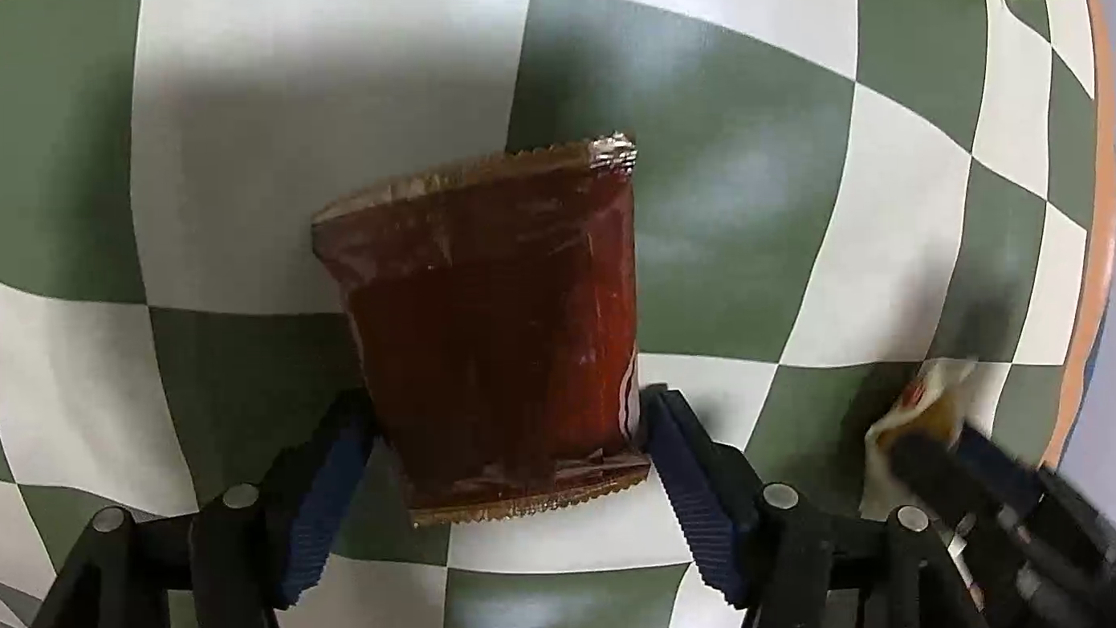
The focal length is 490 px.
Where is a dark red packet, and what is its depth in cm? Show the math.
Pixel: (484, 281)
Opposite edges: (362, 366), (635, 307)
Apparent size = sqrt((635 - 362)^2 + (366 - 307)^2) = 279 px
True size ≈ 5.5 cm
Depth = focal length * true size / apparent size = 490 * 5.5 / 279 = 9.7 cm
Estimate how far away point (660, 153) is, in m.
0.103
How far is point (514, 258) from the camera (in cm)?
8.8
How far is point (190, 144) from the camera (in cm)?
8.6
